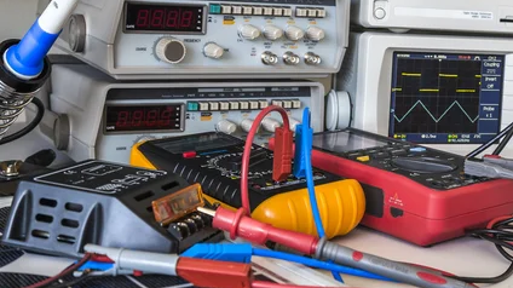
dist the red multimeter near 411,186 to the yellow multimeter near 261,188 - 109 mm
